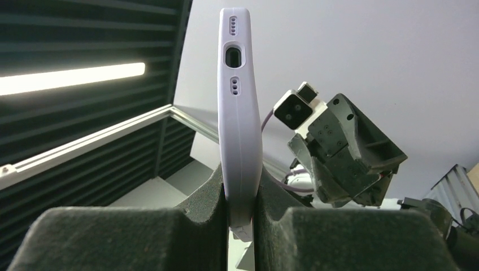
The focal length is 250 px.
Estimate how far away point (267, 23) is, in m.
0.71
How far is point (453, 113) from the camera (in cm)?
59.5
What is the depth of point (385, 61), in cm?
61.7
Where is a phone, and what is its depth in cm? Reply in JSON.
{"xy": [238, 111], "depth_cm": 8.9}
